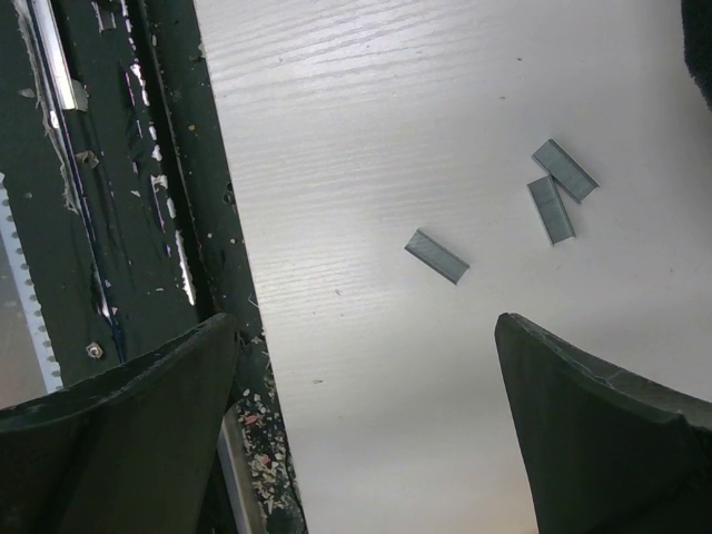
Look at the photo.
Of the surface at (190, 217) and the surface at (555, 101), which lies nearer to the camera?
Answer: the surface at (555, 101)
how far the surface at (324, 376) from the surface at (668, 52)
Answer: about 25.8 cm
Looking at this photo, what's the depth of the surface at (324, 376)?
Answer: about 30.3 cm
